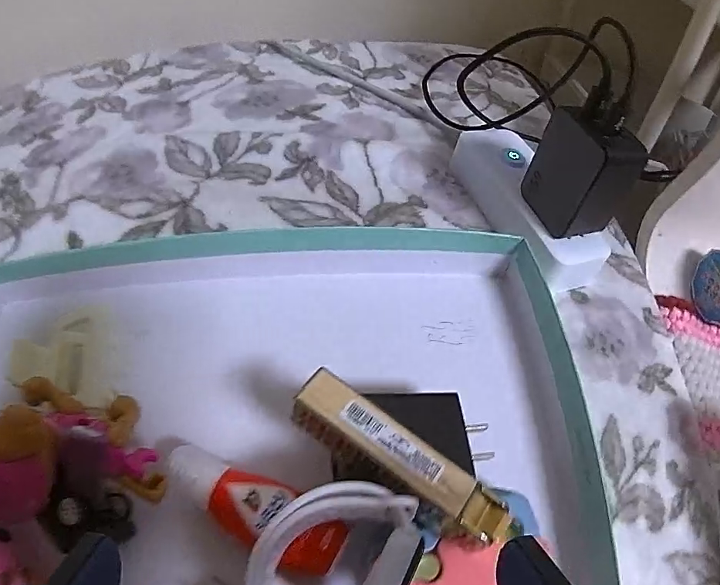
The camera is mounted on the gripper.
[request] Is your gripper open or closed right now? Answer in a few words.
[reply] It's open.
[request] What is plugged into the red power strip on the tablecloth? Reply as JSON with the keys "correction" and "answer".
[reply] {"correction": "The power strip is white, not red.", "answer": "A black power adapter with black cables"}
[request] Depth reading at the orange-and-white glue bottle at [250, 495] (cm)? Round it. Number only.
[reply] 15
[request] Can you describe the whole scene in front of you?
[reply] I'm looking down at a shallow white box or tray with a teal rim, set on a floral cloth. Inside it are a small toy figure, a red and white bottle, a black plug adapter, a long gold-brown box with a barcode label and a white curved object. Beside it, a power strip has a black charger plugged in, with black cables looping above.
